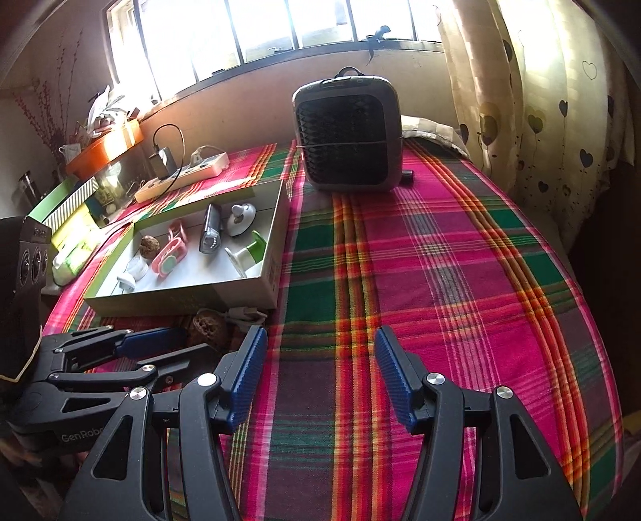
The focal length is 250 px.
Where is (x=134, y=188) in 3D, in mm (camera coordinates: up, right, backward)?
(237, -543, -547)

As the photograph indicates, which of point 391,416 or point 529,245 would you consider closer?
point 391,416

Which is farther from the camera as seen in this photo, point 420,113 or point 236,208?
point 420,113

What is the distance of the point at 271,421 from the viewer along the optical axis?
0.122m

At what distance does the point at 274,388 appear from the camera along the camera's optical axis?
0.450 feet

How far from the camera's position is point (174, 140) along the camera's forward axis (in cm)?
55.3

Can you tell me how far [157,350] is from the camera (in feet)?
0.486

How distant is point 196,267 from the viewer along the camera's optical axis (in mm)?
233

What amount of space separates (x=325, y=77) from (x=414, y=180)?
37.9 centimetres

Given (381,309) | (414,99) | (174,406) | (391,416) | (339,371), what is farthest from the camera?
(414,99)

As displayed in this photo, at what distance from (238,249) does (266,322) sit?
9.6 centimetres

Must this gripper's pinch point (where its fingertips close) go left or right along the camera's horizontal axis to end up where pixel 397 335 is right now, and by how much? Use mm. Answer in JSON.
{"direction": "right", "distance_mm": 49}

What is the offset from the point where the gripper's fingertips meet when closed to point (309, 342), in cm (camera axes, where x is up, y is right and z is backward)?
(-1.2, -0.7, -2.7)

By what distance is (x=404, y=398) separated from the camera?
0.239ft

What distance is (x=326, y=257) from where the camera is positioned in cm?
20.9

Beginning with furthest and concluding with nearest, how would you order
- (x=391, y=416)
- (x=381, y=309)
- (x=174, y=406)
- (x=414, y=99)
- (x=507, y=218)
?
(x=414, y=99), (x=507, y=218), (x=381, y=309), (x=391, y=416), (x=174, y=406)

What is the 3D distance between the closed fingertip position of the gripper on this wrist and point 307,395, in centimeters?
3.8

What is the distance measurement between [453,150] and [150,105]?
0.801m

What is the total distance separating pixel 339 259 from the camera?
0.669 ft

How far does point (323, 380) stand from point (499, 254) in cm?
17.7

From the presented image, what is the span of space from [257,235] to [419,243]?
138 millimetres

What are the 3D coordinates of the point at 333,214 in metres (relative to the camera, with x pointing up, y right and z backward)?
(0.057, 0.016, -0.252)

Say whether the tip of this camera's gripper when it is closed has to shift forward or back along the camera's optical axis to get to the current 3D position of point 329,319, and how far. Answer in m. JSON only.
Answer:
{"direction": "forward", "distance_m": 0.037}

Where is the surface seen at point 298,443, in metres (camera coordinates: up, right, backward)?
(-0.096, -0.011, -0.111)

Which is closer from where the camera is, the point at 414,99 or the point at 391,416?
the point at 391,416

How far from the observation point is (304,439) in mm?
112

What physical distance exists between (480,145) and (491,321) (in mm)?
410
